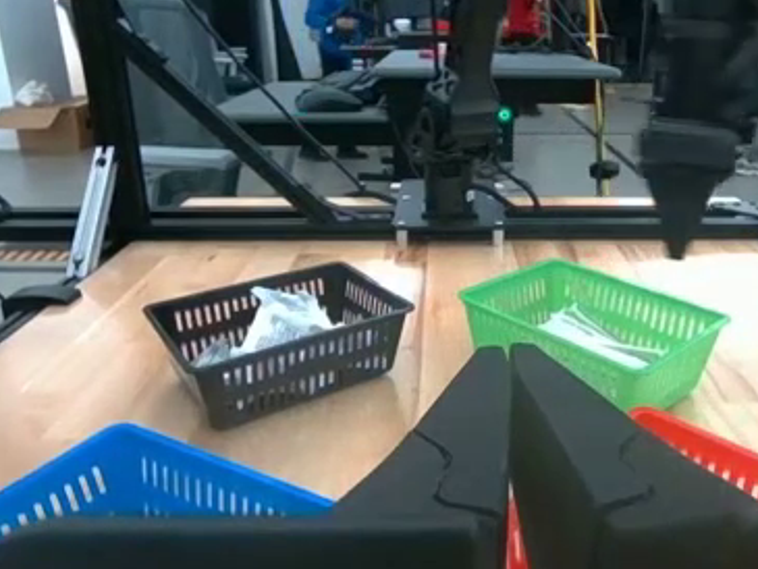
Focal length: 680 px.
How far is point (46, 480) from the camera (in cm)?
29.3
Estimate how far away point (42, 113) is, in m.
3.791
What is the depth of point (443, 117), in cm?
70.6
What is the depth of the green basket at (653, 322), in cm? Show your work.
Actual span ≈ 16.7 cm
Edge pixels: (466, 290), (700, 371)
Span in pixels = sqrt((700 - 466)^2 + (371 - 290)^2) = 248 px
Depth = focal length * actual span / span in pixels = 680 * 16.7 / 248 = 45.8 cm
